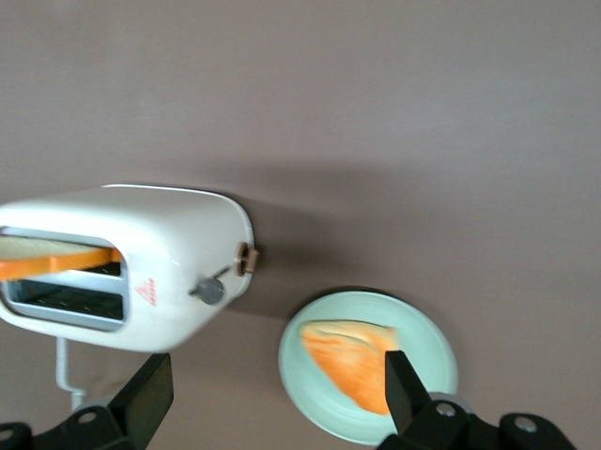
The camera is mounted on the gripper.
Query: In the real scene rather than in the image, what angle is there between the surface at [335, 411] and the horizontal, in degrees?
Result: 17
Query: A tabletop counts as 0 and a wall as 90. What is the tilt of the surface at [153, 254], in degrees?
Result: 15
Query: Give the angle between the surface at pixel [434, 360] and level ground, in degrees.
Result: 21
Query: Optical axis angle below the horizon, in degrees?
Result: 72
